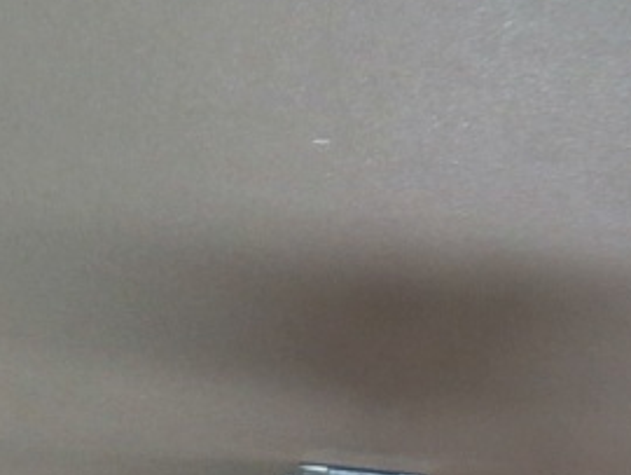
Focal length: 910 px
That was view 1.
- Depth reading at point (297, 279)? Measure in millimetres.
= 223
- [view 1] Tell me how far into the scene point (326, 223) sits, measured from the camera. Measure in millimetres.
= 221
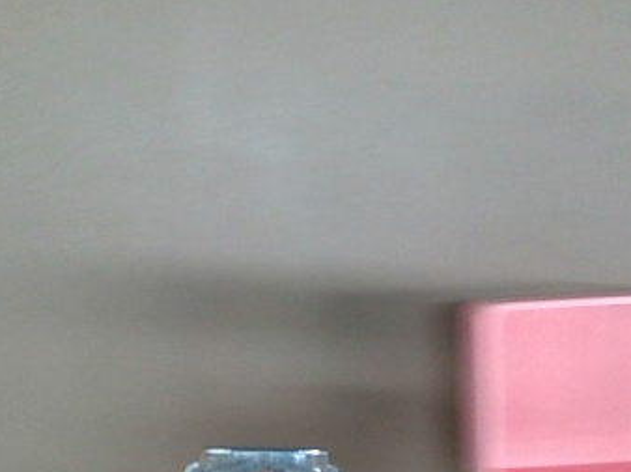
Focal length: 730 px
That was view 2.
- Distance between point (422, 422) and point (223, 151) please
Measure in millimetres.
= 177
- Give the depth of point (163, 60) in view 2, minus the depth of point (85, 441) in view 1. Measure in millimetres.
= 137
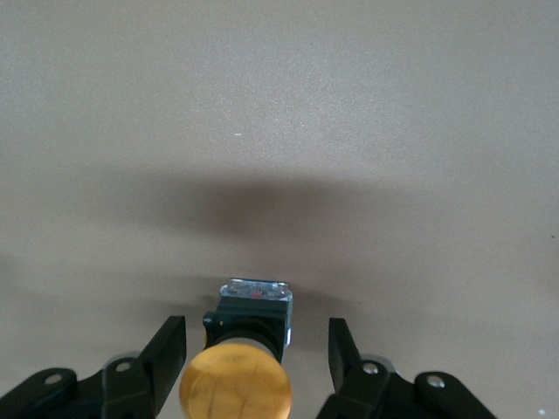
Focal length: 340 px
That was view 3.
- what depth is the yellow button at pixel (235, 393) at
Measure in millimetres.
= 111
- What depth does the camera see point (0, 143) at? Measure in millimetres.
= 179
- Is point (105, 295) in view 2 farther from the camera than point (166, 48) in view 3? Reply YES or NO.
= YES
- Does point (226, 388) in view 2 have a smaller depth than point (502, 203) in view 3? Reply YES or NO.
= NO
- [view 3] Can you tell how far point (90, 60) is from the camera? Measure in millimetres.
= 172
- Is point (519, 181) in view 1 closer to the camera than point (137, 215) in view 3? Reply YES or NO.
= NO
